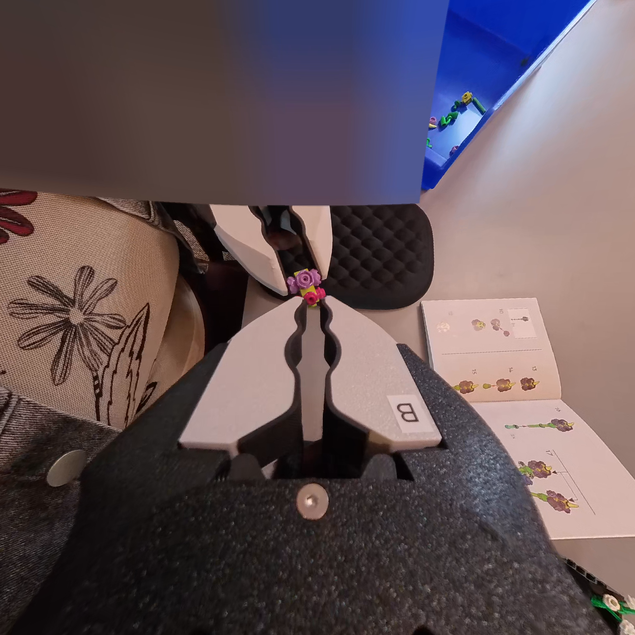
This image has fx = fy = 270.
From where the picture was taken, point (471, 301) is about 10.7 in away.
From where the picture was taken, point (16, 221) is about 5.6 in away.
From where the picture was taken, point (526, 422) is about 9.1 in away.
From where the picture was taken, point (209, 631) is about 1.4 in away.
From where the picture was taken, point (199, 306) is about 10.6 in away.
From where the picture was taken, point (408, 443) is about 2.5 in away.
